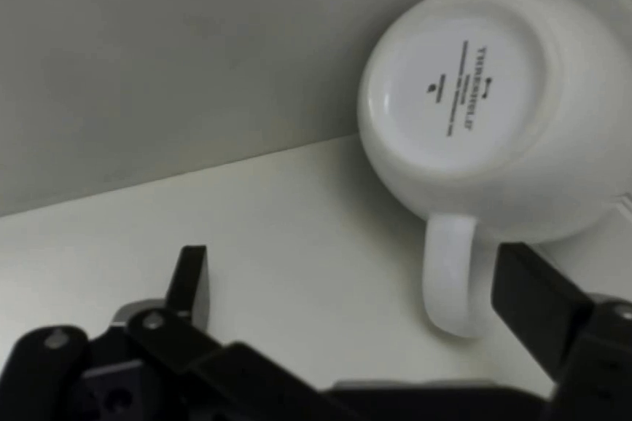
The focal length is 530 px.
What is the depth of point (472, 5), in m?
0.177
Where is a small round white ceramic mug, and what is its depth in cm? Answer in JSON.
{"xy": [517, 113], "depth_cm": 16.6}
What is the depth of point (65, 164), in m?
0.149
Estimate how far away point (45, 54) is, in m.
0.114
